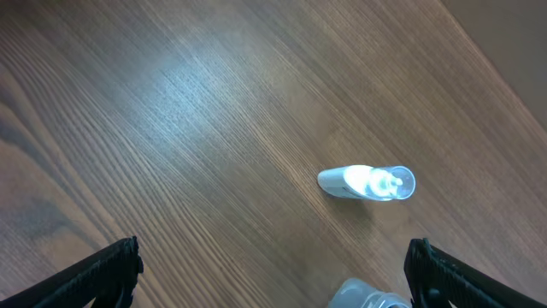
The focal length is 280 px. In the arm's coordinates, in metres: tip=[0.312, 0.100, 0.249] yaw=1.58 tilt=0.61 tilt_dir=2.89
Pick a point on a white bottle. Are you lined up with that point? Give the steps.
White bottle: pixel (357, 180)
Spot straight below the gripper: (236, 208)
Offset right in the picture ~ 0.117 m
Offset up in the picture ~ 0.033 m
Picture right, in the arm's axes = (cos(yaw), sin(yaw)) = (cos(1.58), sin(1.58)) = (-0.009, 1.000)
Picture up, in the arm's axes = (-sin(yaw), cos(yaw)) = (-1.000, -0.009)
Move = offset right * picture right + offset up * picture up = 0.117 * (-0.009, 1.000) + 0.033 * (-1.000, -0.009) = (-0.034, 0.117) m
Target = tip + move = (0.312, 0.100) + (-0.034, 0.117) = (0.278, 0.217) m
Length of the move = sqrt((-0.034)**2 + 0.117**2) = 0.122 m
Lined up (within 0.02 m)? 0.122 >= 0.02, so no
